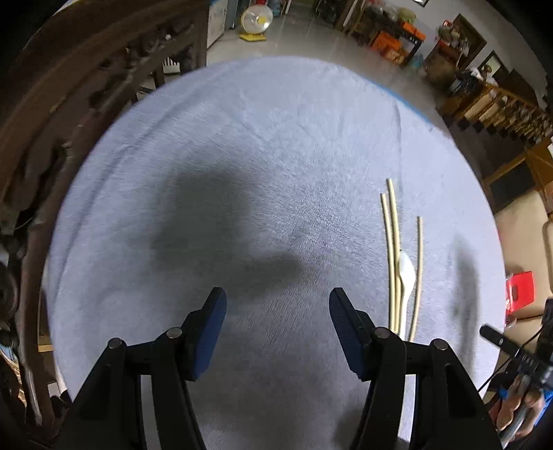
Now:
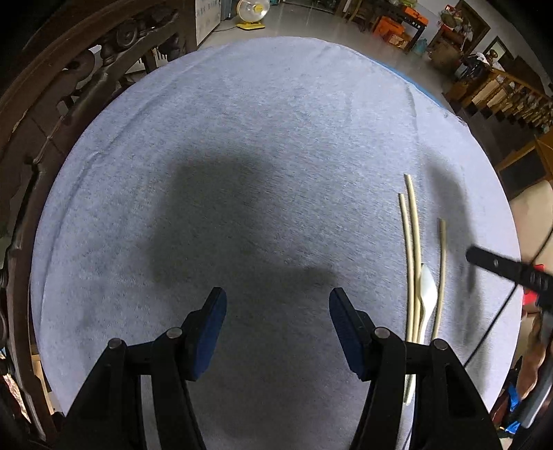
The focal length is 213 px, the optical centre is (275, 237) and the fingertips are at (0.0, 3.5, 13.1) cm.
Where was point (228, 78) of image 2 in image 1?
[243, 92]
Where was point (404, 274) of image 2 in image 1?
[385, 257]
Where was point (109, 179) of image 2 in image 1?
[141, 168]
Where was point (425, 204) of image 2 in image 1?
[404, 203]
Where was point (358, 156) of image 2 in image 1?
[348, 163]
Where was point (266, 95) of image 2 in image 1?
[275, 110]
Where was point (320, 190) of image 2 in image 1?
[317, 187]
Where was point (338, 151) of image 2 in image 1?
[332, 157]
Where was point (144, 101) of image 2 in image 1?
[170, 106]
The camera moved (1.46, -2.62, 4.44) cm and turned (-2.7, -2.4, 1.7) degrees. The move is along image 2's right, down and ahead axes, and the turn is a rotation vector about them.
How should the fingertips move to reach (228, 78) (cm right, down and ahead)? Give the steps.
In image 1: (243, 92)
Lens distortion: too large to triangulate
Depth: about 20.2 cm
Right of the camera: about -5.8 cm
Down from the camera: about -19.5 cm
Offset = (right, down, depth) - fingertips = (-5.8, -19.5, 20.2) - (0.0, 3.5, 13.1) = (-5.8, -23.0, 7.1) cm
If I closed now, would that point be between the fingertips? no
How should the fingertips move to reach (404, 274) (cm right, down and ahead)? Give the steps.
In image 1: (385, 257)
Lens distortion: too large to triangulate
Depth: about 17.0 cm
Right of the camera: about 11.9 cm
Down from the camera: about 3.4 cm
Offset = (right, down, depth) - fingertips = (11.9, 3.4, 17.0) - (0.0, 3.5, 13.1) = (11.9, -0.1, 3.9) cm
If I closed now, would that point be between the fingertips? no
